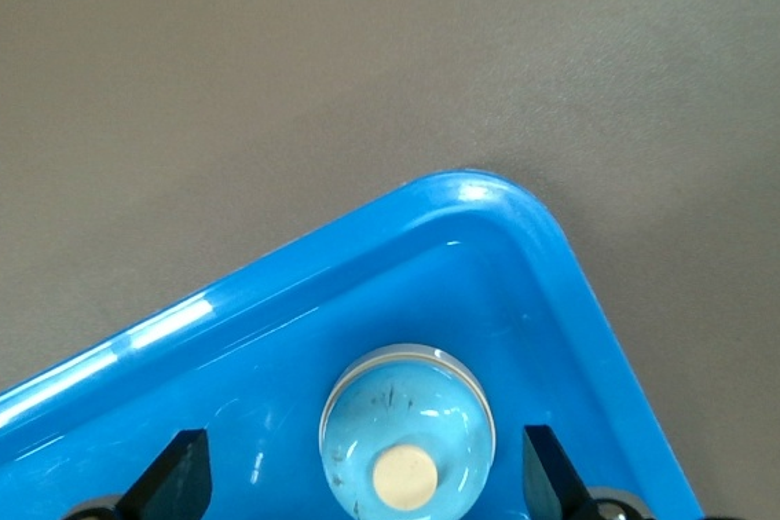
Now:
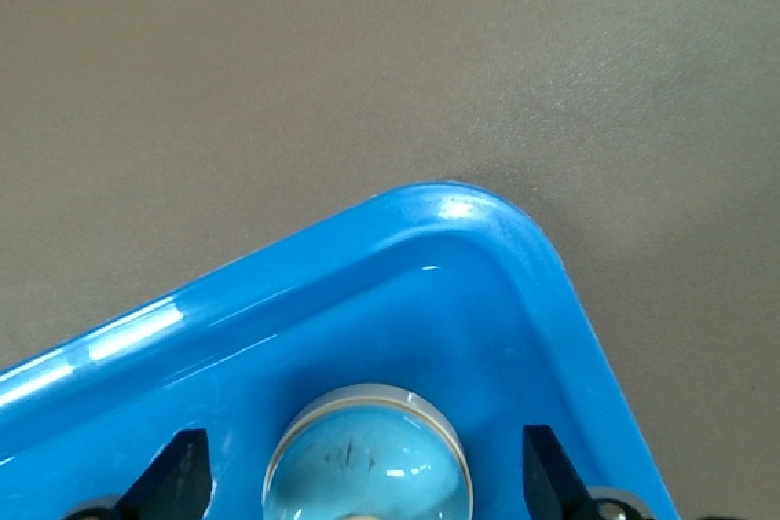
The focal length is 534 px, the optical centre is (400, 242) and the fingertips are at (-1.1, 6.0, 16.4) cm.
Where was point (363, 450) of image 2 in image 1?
[402, 394]
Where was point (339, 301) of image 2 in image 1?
[375, 275]
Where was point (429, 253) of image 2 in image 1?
[453, 231]
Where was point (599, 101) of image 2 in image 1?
[596, 93]
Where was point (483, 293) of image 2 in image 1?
[500, 265]
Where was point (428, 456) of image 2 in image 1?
[457, 400]
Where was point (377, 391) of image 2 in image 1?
[411, 349]
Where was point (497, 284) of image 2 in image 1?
[510, 255]
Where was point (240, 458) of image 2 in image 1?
[296, 408]
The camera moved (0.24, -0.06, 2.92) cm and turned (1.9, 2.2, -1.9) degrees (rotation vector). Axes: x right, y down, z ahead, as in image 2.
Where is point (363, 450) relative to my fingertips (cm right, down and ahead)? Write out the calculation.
In image 1: (402, 394)
Lens distortion: small
With the camera's turn undone = (402, 394) rotated by (-1.9, -2.2, 1.9) degrees = (376, 413)
Parallax in y = 413 − 450 = -37 px
Pixels from centre = 413 − 242 = 171 px
Depth = (focal length × move down − pixels from centre × move ahead) ÷ parallax = (534 × (-0.06) − 171 × 2.92) ÷ (-37) = (-32.04 − 499.32) ÷ (-37) = -531.36 ÷ (-37) = 14.4 cm
Right of the camera = (x − centre x) × depth ÷ focal length = (363 − 400) × 14.4 ÷ 534 = -1.0 cm
Down from the camera = (y − centre y) × depth ÷ focal length = (450 − 242) × 14.4 ÷ 534 = 5.6 cm
From the fingertips = (right, down, depth) − fingertips = (-1.0, 5.6, 14.4) − (-1.1, 6.0, 16.4) = (0.1, -0.4, -2.0) cm
Would the fingertips close on that exact spot? yes
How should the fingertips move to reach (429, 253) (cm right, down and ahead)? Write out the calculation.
In image 1: (453, 231)
Lens distortion: small
With the camera's turn undone = (453, 231) rotated by (-1.9, -2.2, 1.9) degrees = (432, 250)
Parallax in x = 432 − 429 = 3 px, too small to triangulate
Estimated depth ≈ 15.8 cm
Right of the camera = (x − centre x) × depth ÷ focal length = (429 − 400) × 15.8 ÷ 534 = 0.9 cm
Down from the camera = (y − centre y) × depth ÷ focal length = (253 − 242) × 15.8 ÷ 534 = 0.3 cm
From the fingertips = (right, down, depth) − fingertips = (0.9, 0.3, 15.8) − (-1.1, 6.0, 16.4) = (2.0, -5.7, -0.6) cm
Would the fingertips close on that exact spot? no
